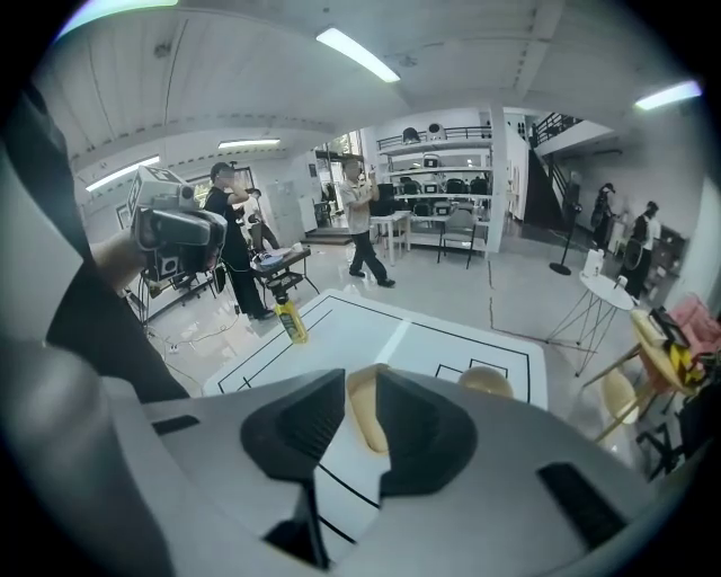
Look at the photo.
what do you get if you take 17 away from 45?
45 minus 17 is 28.

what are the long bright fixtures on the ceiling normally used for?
they're used to light up the room.

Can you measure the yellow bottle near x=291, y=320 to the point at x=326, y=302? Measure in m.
0.23 m

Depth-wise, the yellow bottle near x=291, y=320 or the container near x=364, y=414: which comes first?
The container

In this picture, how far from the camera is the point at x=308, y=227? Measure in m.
5.19 m

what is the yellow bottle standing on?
it's on the white table with black lines.

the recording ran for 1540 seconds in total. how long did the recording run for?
it ran for 1540 seconds.

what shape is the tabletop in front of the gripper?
roughly rectangular with rounded corners

